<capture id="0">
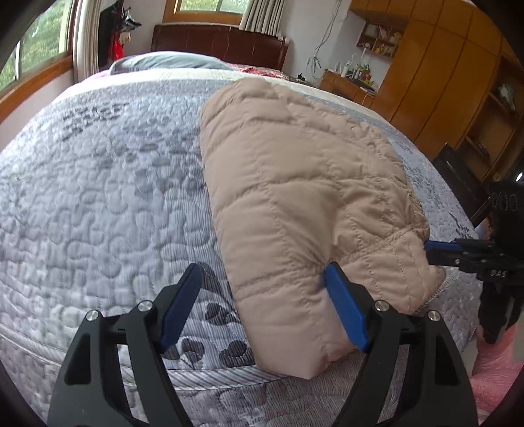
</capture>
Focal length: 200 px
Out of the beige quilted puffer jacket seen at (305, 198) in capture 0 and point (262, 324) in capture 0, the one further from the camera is the beige quilted puffer jacket seen at (305, 198) in capture 0.
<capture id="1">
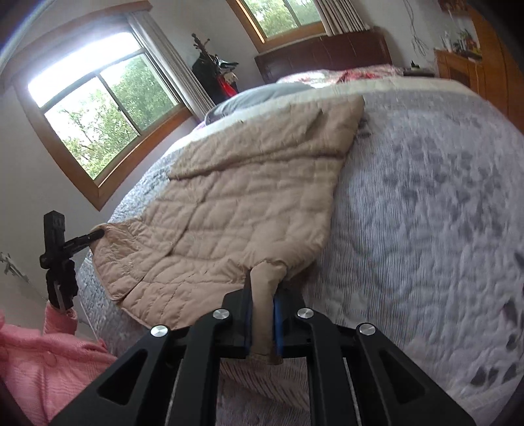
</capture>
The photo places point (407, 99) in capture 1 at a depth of 341 mm.
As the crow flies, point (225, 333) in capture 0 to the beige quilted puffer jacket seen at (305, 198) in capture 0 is 112 mm.
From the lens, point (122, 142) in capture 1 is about 1394 mm away.
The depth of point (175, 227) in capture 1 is 343 mm.
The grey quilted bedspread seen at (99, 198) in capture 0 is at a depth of 163 mm.
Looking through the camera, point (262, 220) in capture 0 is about 120 mm away.
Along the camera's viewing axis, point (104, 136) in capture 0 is 222 mm out.
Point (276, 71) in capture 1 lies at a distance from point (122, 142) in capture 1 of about 2160 mm.
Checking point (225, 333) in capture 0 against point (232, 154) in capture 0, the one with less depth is point (225, 333) in capture 0.
